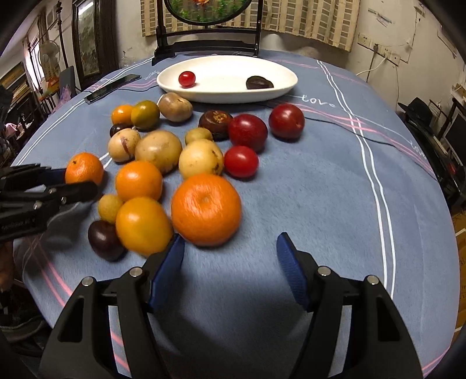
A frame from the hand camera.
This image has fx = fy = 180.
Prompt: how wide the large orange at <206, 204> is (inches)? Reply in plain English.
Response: Somewhere near 1.6 inches.

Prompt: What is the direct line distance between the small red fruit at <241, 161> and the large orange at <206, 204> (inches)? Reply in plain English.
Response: It's about 2.3 inches.

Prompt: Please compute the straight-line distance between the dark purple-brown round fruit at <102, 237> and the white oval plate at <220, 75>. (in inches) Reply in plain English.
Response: It comes to 13.7 inches.

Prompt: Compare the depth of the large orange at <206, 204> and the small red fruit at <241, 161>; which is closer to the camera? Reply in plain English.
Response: The large orange sits closer.

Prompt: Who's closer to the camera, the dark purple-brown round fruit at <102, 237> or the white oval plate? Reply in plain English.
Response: The dark purple-brown round fruit, I think.

